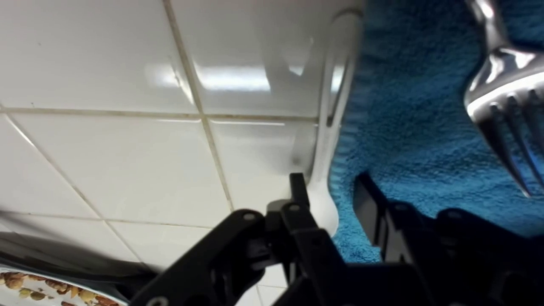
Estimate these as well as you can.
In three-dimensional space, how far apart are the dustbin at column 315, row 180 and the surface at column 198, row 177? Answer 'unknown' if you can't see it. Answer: unknown
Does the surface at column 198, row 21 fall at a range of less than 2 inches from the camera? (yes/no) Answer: no
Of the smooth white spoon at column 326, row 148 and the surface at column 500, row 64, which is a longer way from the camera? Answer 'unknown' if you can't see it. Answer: the smooth white spoon at column 326, row 148
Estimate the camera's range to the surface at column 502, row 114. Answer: 4.7 inches
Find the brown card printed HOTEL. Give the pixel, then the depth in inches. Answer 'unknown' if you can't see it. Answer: unknown
